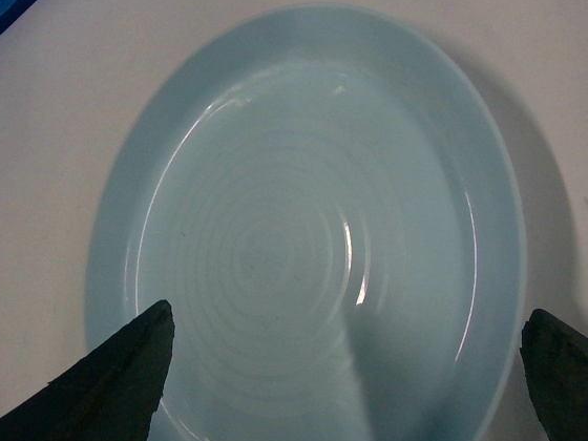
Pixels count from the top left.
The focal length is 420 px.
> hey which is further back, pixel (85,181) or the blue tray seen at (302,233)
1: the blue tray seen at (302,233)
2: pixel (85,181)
2
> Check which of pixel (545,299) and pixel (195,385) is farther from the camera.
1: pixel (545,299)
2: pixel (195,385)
2
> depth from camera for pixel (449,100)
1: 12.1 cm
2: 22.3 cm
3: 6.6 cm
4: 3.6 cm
1
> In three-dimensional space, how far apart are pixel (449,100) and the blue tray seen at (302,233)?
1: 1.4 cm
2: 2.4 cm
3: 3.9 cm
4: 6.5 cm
4
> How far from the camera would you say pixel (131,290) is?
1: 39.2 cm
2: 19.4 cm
2
